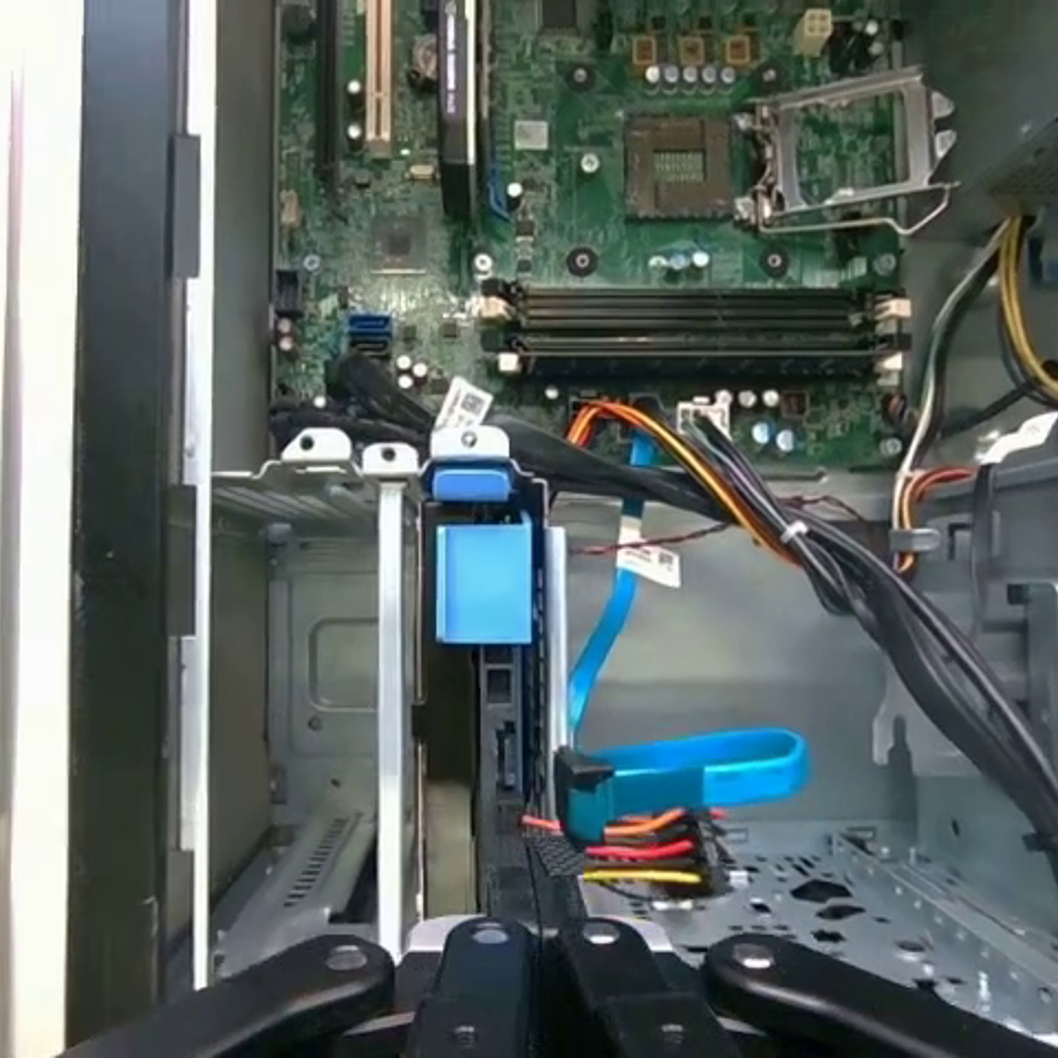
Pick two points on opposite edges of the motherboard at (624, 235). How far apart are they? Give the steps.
Physical size: about 24.1 cm
Endpoints: (278, 235), (898, 235)
Apparent size = 898 - 278 = 620 px
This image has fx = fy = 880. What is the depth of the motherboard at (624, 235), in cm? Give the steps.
Distance = focal length * physical size / apparent size = 880 * 24.1 / 620 = 34.2 cm
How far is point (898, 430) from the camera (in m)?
0.335
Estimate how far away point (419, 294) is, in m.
0.338
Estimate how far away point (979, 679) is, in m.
0.241
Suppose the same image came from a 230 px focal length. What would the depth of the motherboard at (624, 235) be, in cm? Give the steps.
Distance = focal length * physical size / apparent size = 230 * 24.1 / 620 = 8.9 cm
